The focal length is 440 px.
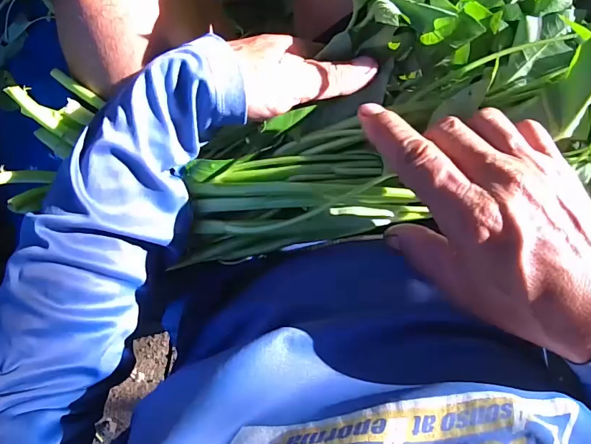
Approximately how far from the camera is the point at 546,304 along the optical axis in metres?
0.194

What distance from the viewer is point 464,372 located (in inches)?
9.24

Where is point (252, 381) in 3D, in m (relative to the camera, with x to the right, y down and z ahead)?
(-0.023, 0.084, 0.223)

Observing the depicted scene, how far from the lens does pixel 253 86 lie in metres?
0.257

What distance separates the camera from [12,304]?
226 mm

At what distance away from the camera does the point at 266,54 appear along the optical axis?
263mm

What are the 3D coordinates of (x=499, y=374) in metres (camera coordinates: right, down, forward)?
(0.123, 0.091, 0.234)

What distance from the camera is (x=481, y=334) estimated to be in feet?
0.798

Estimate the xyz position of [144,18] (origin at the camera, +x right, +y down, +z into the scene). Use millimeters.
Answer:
(-111, -150, 286)

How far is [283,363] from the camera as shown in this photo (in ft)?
0.766

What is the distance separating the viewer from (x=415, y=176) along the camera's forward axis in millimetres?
223

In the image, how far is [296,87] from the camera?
26.9 centimetres
